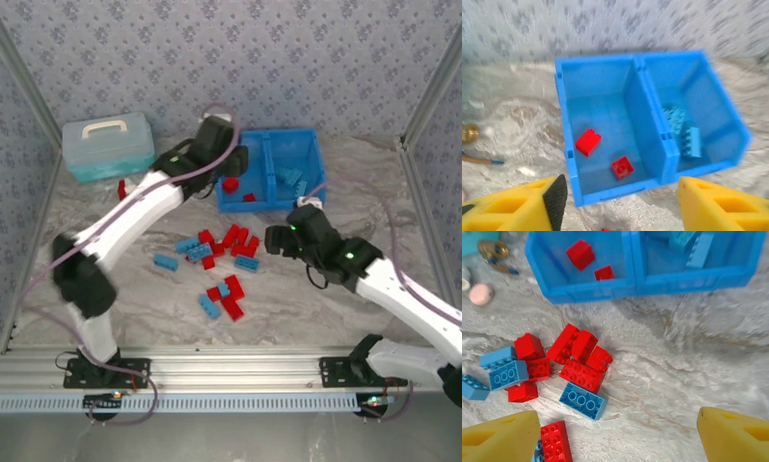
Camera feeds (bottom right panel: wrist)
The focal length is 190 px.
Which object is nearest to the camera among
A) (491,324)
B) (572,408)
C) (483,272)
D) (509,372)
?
(572,408)

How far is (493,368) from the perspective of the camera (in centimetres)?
33.8

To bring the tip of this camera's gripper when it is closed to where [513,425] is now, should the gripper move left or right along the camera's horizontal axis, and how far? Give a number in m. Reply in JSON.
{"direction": "left", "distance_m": 0.042}

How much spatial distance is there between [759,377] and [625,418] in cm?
18.8

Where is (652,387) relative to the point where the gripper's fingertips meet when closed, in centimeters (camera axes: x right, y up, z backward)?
(5.2, -2.4, -18.1)

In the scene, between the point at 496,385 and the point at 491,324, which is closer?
the point at 496,385

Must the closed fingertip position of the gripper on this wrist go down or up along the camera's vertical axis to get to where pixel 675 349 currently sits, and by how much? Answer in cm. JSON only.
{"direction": "up", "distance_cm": 3.1}

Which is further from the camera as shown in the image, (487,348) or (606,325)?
(487,348)

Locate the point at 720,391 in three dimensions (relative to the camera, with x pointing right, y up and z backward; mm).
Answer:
(141, -60, -251)

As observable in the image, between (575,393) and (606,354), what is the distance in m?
0.072

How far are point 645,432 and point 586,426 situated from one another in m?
0.088

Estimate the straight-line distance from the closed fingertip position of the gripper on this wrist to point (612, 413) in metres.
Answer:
0.193

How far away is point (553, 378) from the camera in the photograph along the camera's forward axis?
1.033ft

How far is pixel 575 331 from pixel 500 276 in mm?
273

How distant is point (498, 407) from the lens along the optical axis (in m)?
0.322

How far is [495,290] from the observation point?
415 mm

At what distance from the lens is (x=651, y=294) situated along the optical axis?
0.954 feet

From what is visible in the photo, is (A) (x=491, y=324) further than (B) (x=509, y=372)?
Yes

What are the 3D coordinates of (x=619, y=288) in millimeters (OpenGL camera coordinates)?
(6, 86, -279)

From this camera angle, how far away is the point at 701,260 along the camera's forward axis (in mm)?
279

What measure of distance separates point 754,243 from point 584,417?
31.6 cm

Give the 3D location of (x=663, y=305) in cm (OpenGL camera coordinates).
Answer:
(7.9, 6.8, -31.0)

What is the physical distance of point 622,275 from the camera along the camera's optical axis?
0.343 meters

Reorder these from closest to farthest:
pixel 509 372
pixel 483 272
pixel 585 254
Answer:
1. pixel 509 372
2. pixel 585 254
3. pixel 483 272

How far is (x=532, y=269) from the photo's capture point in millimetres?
277

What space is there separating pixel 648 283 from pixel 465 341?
391 millimetres

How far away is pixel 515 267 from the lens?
424 mm
